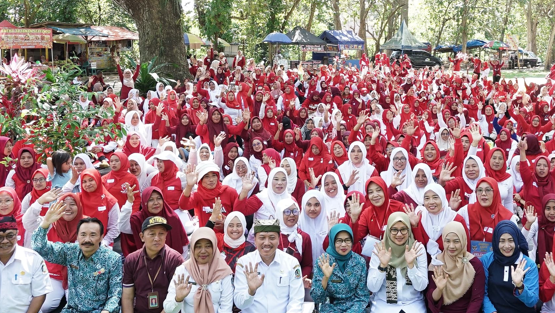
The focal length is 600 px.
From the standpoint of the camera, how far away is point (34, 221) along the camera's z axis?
18.6ft

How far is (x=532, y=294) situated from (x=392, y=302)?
102 centimetres

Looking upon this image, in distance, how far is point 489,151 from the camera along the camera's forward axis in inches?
282

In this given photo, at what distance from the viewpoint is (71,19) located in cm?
3036

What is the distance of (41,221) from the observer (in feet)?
15.9

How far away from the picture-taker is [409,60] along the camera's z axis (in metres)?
27.2

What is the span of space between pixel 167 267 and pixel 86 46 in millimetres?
25677

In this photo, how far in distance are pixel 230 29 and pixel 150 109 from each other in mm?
14725

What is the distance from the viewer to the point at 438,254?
195 inches

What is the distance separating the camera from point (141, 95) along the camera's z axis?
45.1ft

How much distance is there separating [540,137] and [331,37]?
18.8 metres

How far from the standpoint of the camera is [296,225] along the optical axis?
555 cm

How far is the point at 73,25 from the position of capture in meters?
27.4

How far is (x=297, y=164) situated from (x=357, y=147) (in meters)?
0.89

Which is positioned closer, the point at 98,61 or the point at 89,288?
the point at 89,288

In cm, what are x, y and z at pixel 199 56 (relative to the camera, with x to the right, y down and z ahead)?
(-383, -516, 3080)

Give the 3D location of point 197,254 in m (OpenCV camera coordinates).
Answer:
(-0.51, 0.64, 4.26)

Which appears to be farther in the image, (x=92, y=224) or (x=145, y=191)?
(x=145, y=191)

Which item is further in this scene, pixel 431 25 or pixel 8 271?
pixel 431 25

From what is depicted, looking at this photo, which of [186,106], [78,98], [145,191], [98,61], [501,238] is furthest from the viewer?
[98,61]

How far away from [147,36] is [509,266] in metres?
11.4

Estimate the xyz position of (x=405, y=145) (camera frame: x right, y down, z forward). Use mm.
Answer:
(1831, -160, 8318)

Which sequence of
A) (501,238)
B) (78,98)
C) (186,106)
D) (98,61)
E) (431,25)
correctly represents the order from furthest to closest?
(431,25)
(98,61)
(186,106)
(78,98)
(501,238)
